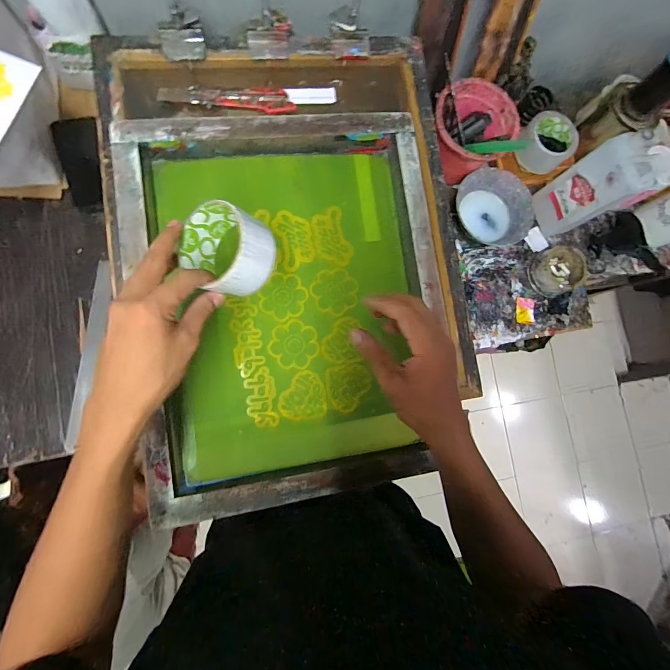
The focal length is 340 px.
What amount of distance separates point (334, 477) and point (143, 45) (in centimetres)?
67.2

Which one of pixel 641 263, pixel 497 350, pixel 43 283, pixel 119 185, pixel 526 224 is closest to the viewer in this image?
pixel 119 185

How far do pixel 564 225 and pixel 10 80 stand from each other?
929 millimetres

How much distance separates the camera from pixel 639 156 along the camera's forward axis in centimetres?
53.8

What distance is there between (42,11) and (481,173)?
74.9 centimetres

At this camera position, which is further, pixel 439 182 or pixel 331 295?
pixel 439 182

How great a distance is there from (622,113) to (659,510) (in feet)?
5.51

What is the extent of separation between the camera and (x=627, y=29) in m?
0.71

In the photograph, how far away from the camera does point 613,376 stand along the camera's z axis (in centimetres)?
157.8

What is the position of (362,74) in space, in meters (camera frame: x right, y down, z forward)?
(0.050, -0.473, 0.617)

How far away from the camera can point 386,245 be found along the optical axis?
51.7 centimetres

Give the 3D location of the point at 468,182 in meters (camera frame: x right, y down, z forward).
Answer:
(0.262, -0.299, 0.667)

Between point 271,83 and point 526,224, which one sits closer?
point 271,83

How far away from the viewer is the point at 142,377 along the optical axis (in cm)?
26.4

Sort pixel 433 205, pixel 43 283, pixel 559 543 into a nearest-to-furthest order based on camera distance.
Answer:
pixel 433 205
pixel 43 283
pixel 559 543

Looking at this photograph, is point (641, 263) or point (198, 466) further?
point (641, 263)

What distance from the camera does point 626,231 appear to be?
75.3 cm

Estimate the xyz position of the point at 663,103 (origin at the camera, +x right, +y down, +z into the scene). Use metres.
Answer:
(0.579, -0.408, 0.599)

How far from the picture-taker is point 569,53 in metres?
0.79

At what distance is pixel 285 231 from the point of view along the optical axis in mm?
496

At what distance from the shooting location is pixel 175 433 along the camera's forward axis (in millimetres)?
437

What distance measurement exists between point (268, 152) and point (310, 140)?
64 millimetres

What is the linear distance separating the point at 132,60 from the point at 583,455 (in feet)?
6.75
